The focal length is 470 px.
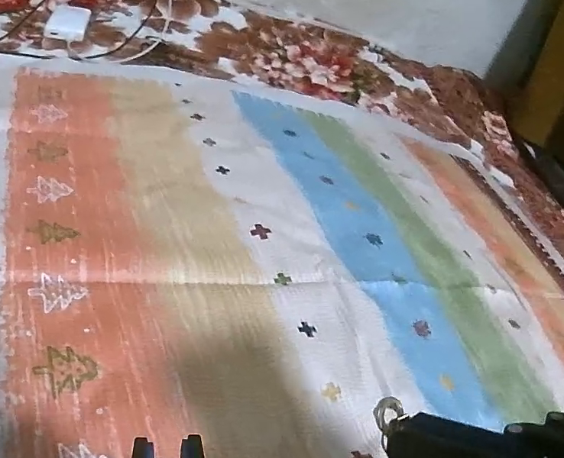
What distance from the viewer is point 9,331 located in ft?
0.858

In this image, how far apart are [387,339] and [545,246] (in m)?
0.635

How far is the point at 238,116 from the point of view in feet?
2.149

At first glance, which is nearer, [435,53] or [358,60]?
[358,60]

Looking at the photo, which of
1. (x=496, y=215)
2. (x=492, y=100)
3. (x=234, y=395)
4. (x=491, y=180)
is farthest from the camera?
(x=492, y=100)

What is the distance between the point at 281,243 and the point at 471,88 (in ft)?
3.237

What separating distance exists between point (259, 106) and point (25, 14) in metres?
0.452

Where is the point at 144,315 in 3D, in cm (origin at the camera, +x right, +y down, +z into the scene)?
(-9.7, 6.1, 32.0)

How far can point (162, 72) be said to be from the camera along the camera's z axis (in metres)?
0.687

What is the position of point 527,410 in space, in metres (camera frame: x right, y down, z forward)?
(0.274, 0.169, 0.429)

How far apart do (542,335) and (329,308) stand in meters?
0.366

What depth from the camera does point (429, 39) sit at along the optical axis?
47.45 inches

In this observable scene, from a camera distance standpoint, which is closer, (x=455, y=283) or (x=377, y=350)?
(x=377, y=350)

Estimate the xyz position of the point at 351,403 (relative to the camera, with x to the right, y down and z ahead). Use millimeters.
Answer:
(57, 127, 335)

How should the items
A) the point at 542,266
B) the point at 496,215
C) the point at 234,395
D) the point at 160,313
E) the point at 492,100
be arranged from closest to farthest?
the point at 234,395 < the point at 160,313 < the point at 542,266 < the point at 496,215 < the point at 492,100

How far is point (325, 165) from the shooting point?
2.085ft

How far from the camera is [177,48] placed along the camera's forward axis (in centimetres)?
76.8

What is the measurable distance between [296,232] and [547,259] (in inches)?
23.58

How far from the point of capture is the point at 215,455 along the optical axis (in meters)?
0.257

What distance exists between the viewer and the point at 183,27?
0.826 metres

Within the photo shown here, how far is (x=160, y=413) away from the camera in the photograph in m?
0.263

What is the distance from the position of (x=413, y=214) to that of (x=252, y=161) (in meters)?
0.234

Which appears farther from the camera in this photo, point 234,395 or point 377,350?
point 377,350
